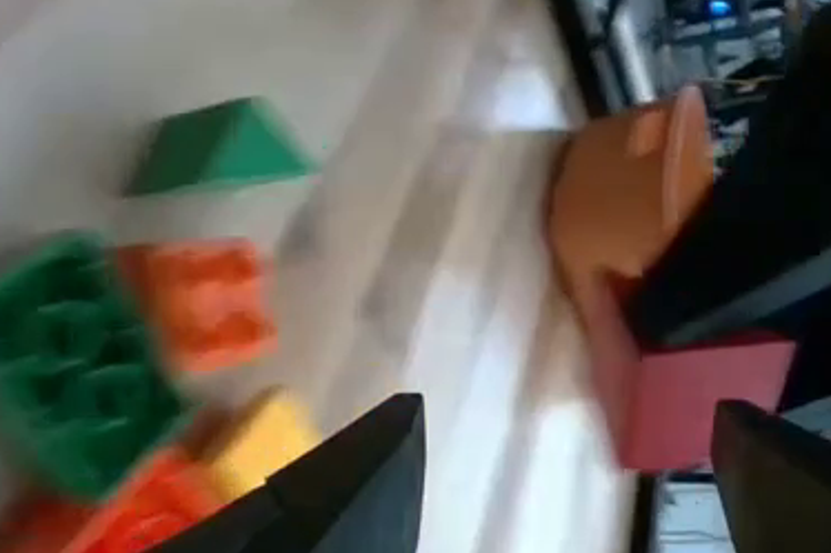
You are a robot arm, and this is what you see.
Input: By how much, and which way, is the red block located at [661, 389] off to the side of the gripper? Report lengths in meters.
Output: Right by 0.017 meters
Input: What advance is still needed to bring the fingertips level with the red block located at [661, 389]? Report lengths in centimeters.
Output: Approx. 2.5 centimeters
